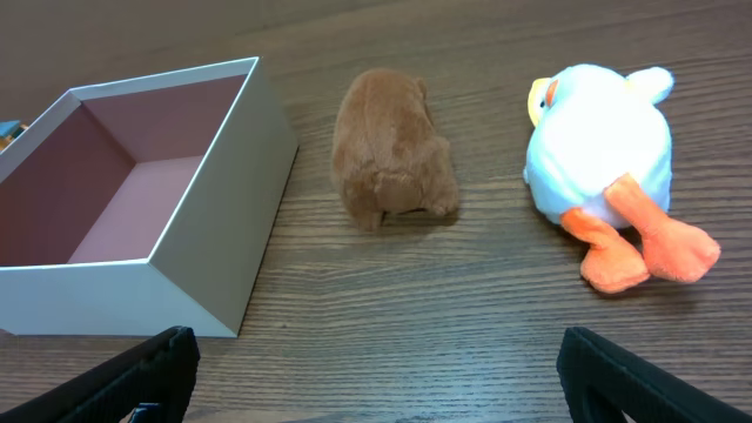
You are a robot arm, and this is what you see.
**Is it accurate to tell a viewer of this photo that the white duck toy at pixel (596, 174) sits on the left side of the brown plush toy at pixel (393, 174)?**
No.

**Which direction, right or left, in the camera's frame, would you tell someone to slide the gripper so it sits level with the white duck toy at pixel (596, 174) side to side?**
Right.

